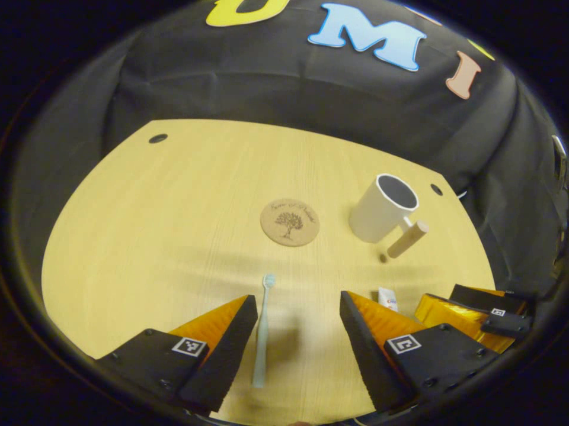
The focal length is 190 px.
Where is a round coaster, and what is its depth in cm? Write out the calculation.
Pixel: (289, 220)
Edges: (261, 222), (319, 222)
Size in pixels = 319 − 261 = 58 px
True size ≈ 9.8 cm
Distance = focal length × true size / size in pixels = 190 × 9.8 / 58 = 32.1 cm
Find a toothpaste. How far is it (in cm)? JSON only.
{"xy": [387, 297], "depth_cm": 23.3}
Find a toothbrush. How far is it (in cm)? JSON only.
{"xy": [268, 281], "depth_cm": 24.1}
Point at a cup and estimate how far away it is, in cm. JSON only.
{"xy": [387, 205], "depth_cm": 26.3}
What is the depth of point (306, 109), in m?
0.598
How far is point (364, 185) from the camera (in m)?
0.435
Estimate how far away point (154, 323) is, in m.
0.155
